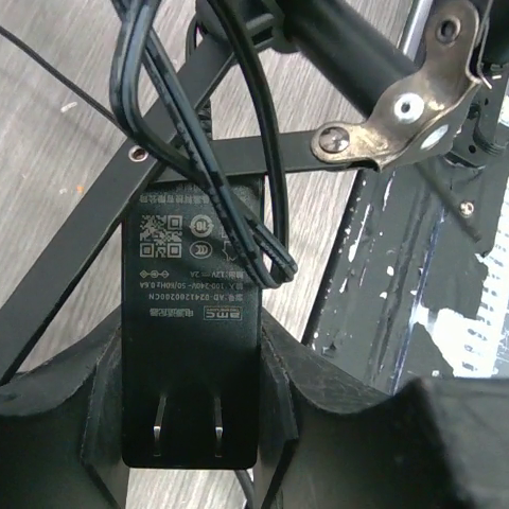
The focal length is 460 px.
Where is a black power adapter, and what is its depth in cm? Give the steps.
Pixel: (190, 354)
Opposite edges: (122, 326), (259, 326)
Apparent size = 259 − 122 = 137 px
Physical size ≈ 3.1 cm
Depth = focal length × physical size ÷ apparent size = 460 × 3.1 ÷ 137 = 10.4 cm
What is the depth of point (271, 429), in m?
0.09
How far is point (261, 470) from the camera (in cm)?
10.3
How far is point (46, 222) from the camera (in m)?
0.24
